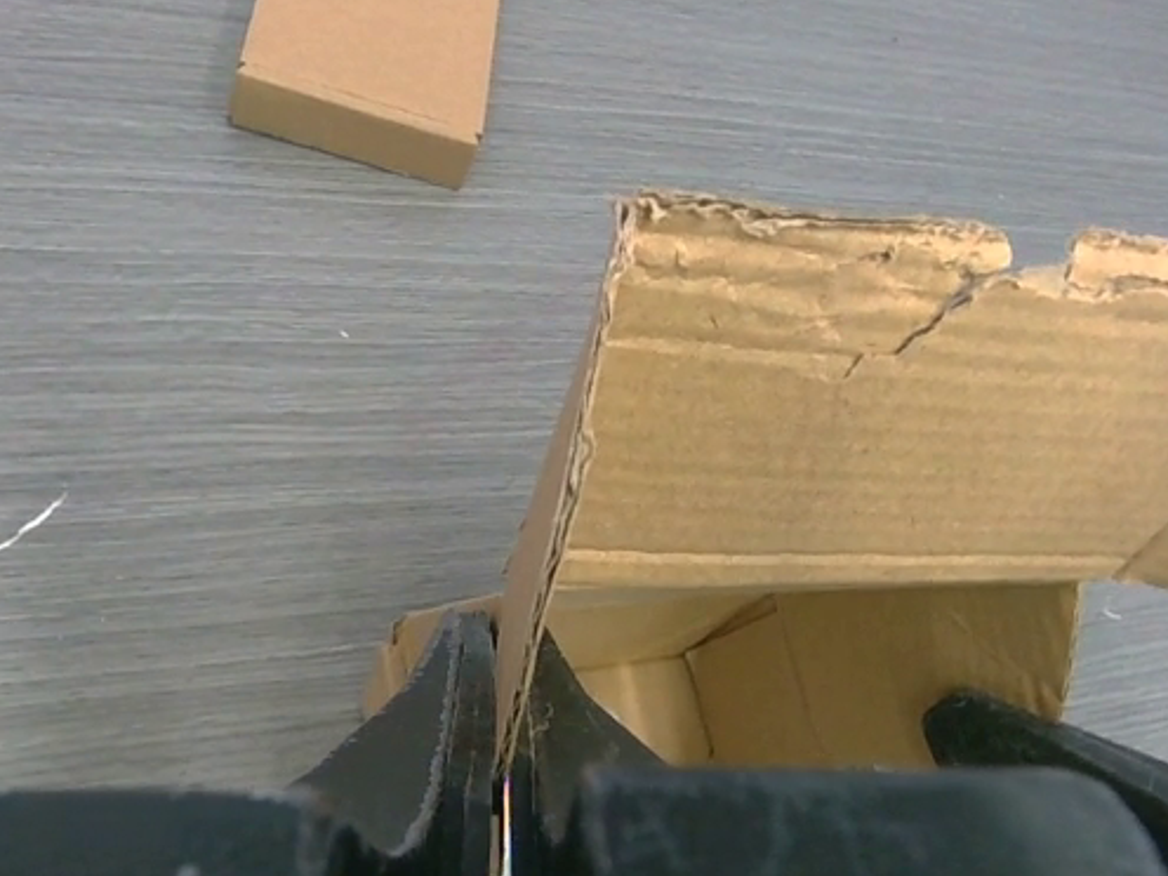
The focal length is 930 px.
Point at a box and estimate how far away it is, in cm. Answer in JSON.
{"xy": [363, 55], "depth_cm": 31.3}
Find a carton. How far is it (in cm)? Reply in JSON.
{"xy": [855, 446], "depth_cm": 12.1}
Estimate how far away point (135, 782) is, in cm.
24.4
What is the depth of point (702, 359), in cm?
10.8
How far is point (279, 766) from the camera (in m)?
0.256
